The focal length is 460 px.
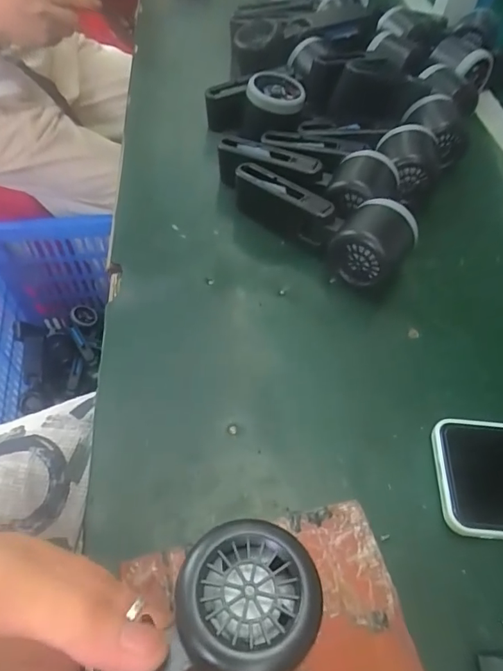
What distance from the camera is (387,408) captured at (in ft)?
1.079

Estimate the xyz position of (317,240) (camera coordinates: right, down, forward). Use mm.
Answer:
(57, -81, 396)

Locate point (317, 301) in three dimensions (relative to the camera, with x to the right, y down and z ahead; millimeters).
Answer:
(54, -28, 381)

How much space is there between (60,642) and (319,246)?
12.80 inches

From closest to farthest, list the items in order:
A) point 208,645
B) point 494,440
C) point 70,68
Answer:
1. point 208,645
2. point 494,440
3. point 70,68

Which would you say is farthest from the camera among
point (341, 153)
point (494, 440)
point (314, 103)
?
point (314, 103)

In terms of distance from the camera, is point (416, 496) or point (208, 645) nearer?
point (208, 645)

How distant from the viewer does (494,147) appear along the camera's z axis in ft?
1.578

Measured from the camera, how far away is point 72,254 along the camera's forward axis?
0.949m

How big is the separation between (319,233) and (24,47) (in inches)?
21.56

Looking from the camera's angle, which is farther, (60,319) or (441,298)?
(60,319)

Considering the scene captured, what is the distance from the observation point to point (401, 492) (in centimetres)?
29.7

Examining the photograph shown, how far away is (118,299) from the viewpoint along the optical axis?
366 millimetres

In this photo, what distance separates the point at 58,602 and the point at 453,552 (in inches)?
8.89

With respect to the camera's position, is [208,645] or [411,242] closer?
[208,645]

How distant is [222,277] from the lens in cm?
39.1

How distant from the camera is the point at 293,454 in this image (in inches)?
12.17

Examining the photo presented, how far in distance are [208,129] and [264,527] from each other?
43.2 cm

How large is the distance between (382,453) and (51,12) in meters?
0.659

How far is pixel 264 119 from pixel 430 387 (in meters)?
0.312

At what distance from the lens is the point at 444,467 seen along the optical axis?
299 mm

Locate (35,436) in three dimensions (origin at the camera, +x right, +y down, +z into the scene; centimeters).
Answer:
(-21.0, 9.8, 45.2)

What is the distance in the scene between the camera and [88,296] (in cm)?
105.6
